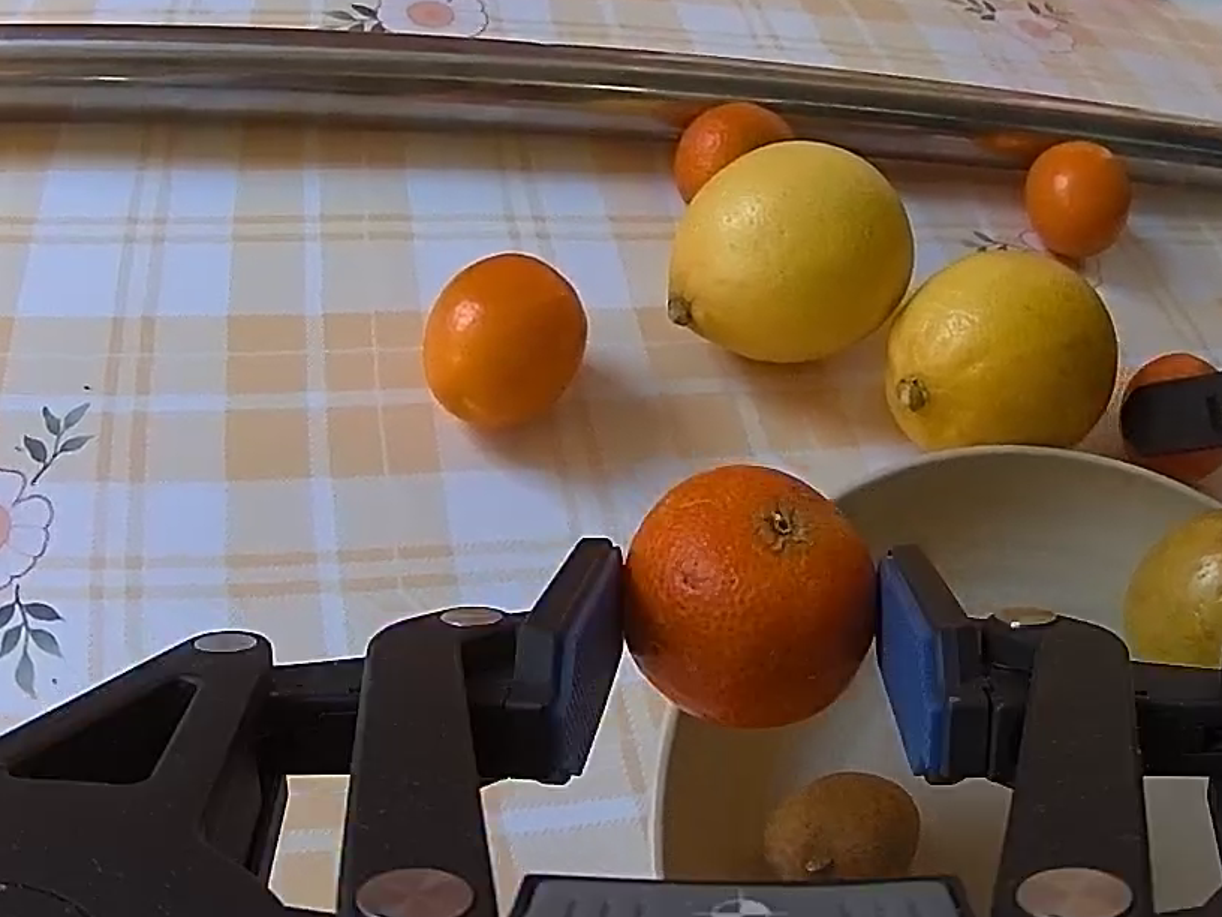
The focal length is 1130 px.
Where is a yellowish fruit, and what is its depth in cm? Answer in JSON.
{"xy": [1001, 352], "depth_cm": 25.8}
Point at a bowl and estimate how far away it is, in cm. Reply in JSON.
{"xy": [1017, 522], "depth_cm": 25.9}
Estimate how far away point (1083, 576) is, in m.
0.26
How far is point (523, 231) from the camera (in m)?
0.30
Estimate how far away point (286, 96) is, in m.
0.29
